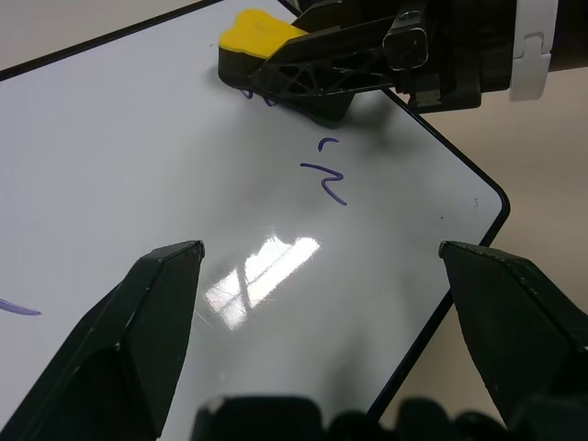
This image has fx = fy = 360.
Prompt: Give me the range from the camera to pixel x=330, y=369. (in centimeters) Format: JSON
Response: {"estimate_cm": 13.2}

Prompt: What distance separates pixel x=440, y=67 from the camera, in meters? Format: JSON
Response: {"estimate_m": 0.128}

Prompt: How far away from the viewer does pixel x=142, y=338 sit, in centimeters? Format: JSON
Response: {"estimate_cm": 6.4}

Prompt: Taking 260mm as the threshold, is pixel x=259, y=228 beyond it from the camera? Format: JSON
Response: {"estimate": false}

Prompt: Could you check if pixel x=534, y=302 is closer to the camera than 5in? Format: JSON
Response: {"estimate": true}

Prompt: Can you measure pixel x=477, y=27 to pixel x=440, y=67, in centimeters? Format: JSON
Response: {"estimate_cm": 1.6}

